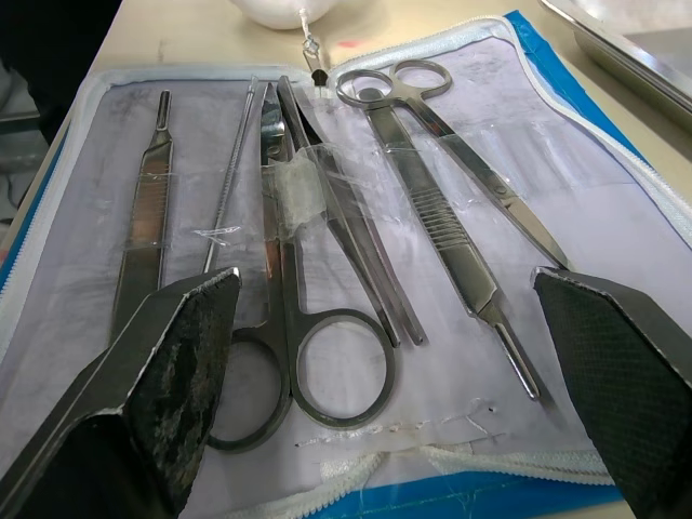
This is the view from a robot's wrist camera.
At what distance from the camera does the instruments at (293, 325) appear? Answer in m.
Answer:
0.096 m
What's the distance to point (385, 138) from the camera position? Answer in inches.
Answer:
5.4 in
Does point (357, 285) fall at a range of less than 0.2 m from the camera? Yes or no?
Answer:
Yes
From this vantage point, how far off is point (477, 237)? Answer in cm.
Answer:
11.1 cm
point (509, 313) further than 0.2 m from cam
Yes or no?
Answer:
No
